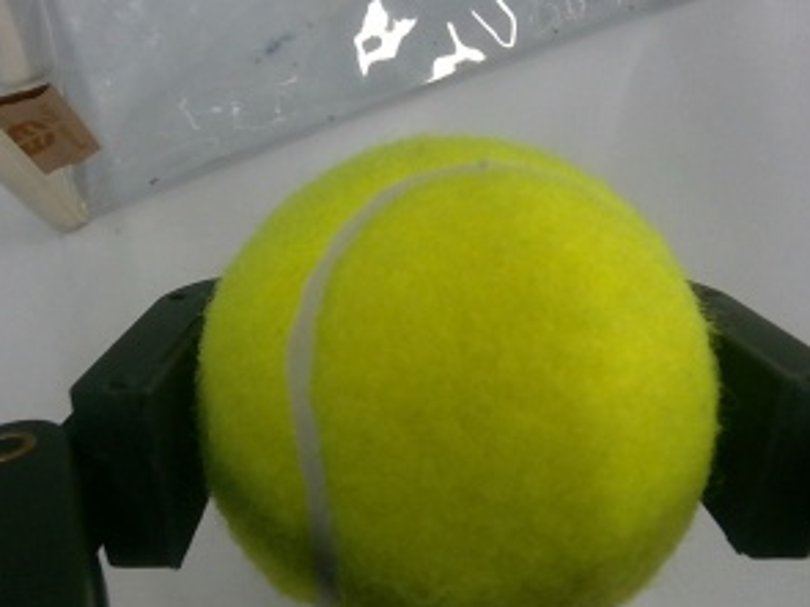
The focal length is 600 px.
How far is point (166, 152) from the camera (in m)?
0.203
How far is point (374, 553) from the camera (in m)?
0.062
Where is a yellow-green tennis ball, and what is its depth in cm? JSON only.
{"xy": [457, 383], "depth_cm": 6.3}
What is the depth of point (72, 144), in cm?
16.9
